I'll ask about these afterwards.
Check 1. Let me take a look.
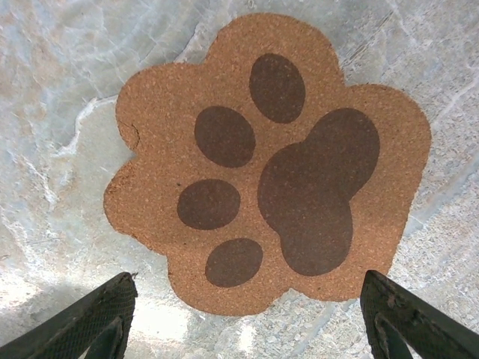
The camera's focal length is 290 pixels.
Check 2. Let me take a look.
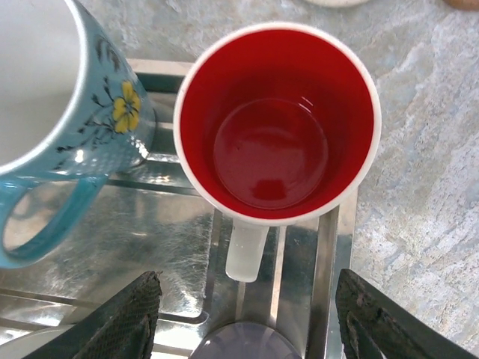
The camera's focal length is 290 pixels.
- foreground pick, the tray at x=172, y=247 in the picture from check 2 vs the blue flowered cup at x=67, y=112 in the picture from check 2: The blue flowered cup
